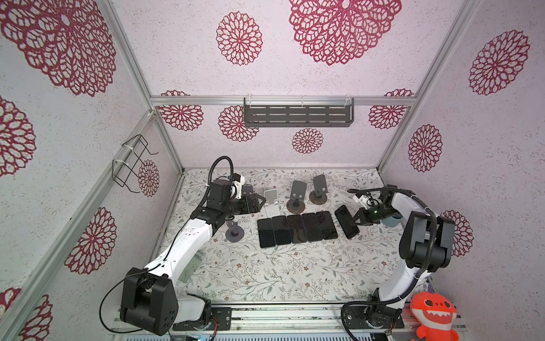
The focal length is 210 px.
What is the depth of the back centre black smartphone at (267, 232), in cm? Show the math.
Actual size ≈ 15.1 cm
Edge pixels: (267, 217), (267, 248)
Size in pixels = 248 − 217 = 31 px
Distance = focal length × actual size / size in pixels = 210 × 15.1 / 31 = 102.3 cm
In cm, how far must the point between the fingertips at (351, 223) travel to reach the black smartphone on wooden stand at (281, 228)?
31.4
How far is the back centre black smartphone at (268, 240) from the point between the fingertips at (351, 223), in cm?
37.6
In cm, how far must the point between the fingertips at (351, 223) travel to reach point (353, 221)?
1.5
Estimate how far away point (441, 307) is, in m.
0.70
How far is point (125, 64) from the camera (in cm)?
80.9
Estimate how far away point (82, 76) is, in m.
0.62
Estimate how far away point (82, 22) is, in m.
0.63
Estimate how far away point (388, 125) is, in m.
1.08
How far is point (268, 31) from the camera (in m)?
0.76
